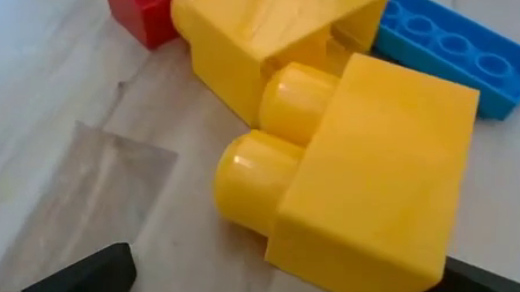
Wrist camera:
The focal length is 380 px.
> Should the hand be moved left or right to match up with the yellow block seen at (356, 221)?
right
